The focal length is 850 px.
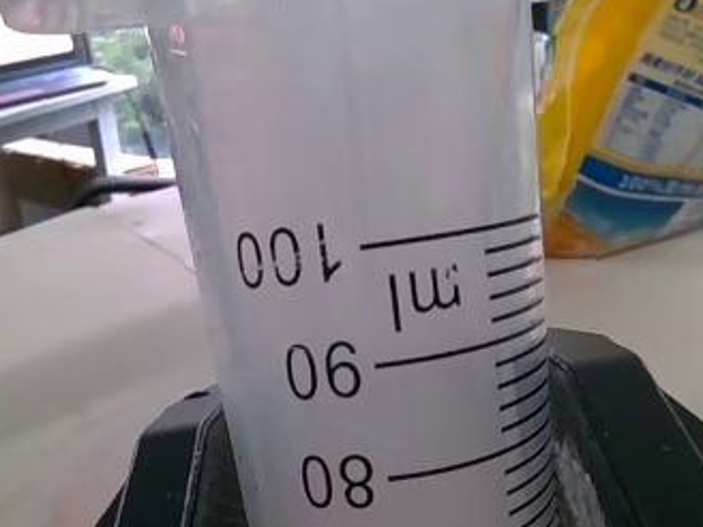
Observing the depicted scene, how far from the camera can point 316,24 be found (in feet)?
0.23

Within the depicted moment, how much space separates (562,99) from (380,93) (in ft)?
1.18

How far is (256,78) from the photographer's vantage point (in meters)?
0.07

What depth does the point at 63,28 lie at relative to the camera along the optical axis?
8.0 cm

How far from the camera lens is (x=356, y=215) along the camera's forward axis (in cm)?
6.9

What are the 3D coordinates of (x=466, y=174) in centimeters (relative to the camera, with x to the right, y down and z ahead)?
(0.9, -0.7, 7.2)

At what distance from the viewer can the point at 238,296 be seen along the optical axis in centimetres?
7.4

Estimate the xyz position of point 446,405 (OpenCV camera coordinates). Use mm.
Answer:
(8, 12, 71)

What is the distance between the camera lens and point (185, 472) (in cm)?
7.3

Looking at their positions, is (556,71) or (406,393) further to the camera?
(556,71)

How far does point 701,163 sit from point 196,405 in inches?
15.56

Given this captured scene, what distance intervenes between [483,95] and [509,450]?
3.1cm

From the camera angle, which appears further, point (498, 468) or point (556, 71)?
point (556, 71)

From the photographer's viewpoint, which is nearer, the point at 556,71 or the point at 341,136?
the point at 341,136

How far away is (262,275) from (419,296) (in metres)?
0.01

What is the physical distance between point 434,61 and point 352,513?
1.53 inches

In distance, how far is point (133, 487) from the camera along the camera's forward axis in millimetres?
72

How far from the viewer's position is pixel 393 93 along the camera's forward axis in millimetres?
70

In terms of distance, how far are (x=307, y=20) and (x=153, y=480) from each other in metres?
0.04

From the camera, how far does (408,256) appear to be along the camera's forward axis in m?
0.07

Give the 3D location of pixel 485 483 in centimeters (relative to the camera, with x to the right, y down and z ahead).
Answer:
(1.2, 2.0, 7.4)
